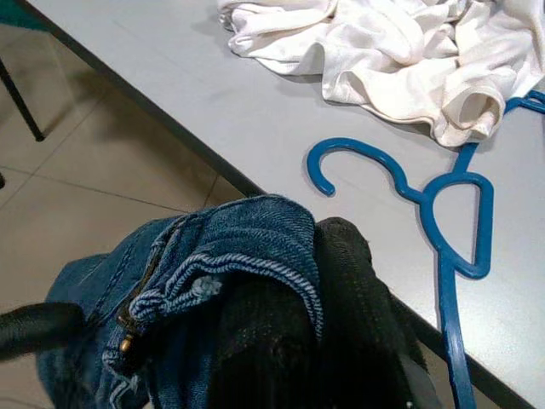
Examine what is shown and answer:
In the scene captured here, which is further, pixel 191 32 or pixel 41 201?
pixel 41 201

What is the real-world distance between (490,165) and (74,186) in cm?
105.6

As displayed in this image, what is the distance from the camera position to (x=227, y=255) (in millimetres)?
61

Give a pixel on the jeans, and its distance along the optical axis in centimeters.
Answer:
[229, 255], 6.1 centimeters

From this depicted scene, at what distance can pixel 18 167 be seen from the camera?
101.6 cm

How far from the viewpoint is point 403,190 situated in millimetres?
204

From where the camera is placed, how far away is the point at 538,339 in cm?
15.9

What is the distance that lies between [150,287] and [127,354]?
0.018 meters

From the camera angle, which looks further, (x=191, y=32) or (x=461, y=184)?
(x=191, y=32)

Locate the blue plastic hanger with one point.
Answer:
(442, 222)

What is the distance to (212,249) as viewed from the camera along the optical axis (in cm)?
6.5

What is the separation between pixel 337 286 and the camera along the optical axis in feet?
0.207

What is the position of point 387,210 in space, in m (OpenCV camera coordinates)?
(0.067, 0.005, 0.197)

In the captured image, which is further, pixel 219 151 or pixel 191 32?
pixel 191 32

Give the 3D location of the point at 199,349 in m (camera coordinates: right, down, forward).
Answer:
(-0.016, 0.034, 0.077)

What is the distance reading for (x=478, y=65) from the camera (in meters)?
0.259

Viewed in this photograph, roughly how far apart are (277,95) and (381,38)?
3.70 inches

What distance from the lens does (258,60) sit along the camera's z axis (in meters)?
0.278

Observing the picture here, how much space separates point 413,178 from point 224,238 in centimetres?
17.8
